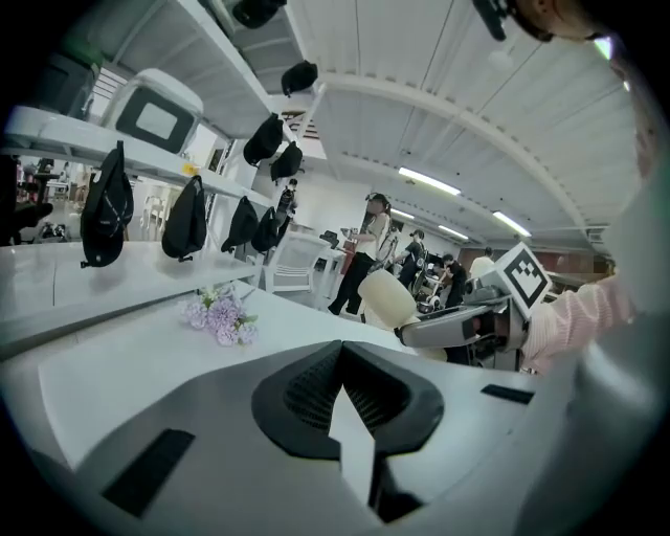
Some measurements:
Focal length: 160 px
which is nearer, the fan @ x=384, y=299 or the spot at pixel x=331, y=187
Answer: The fan @ x=384, y=299.
Tell me the distance between the camera and the spot at pixel x=283, y=246.
Answer: 1.09 m.
Which is nearer in depth, the spot at pixel x=437, y=220 or the spot at pixel x=462, y=306?
Answer: The spot at pixel x=462, y=306.
Work out how far the spot at pixel x=331, y=233 is from the camera's viewpoint.
Answer: 3.88 m.
Give the range difference of the spot at pixel x=415, y=144 relative to the spot at pixel x=344, y=350.
Answer: 2.02 m.
The fan @ x=384, y=299 is how far from the spot at pixel x=437, y=220?
Answer: 5.17 m.
